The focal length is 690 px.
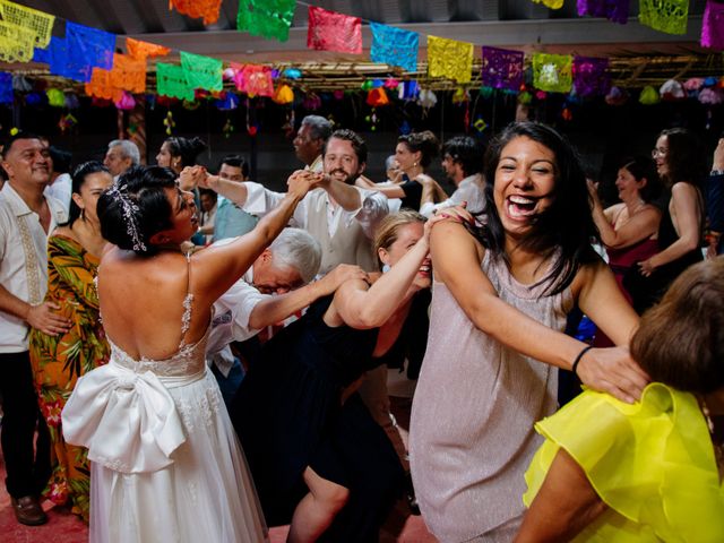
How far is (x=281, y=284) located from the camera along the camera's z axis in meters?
2.27

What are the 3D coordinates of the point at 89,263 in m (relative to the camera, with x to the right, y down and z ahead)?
(-1.03, -0.03, 2.62)

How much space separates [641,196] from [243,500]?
9.47 ft

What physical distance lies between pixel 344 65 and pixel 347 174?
5.02m

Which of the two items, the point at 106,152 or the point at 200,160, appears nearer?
the point at 106,152

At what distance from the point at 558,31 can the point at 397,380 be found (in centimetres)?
460

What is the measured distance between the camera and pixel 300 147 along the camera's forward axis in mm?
3859

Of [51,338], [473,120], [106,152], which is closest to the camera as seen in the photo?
[51,338]

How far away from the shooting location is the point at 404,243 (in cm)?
209

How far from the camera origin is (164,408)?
173cm

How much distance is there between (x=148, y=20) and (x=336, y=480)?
24.0ft

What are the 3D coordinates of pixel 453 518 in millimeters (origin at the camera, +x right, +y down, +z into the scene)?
(186, 506, 1420)

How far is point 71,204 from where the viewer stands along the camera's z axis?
275cm

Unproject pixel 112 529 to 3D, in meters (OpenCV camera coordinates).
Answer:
(-0.64, 0.67, 1.79)

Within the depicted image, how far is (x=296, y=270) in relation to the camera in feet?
7.42

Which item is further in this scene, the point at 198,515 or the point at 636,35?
the point at 636,35

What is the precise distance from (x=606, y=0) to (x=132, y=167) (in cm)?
369

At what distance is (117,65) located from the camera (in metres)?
6.24

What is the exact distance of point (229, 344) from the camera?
270 cm

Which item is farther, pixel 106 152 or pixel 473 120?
pixel 473 120

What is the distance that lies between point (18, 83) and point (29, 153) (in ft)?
22.2

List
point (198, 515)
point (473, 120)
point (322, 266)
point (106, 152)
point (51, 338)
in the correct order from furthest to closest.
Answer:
1. point (473, 120)
2. point (106, 152)
3. point (322, 266)
4. point (51, 338)
5. point (198, 515)

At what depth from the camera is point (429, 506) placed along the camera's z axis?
4.86 feet
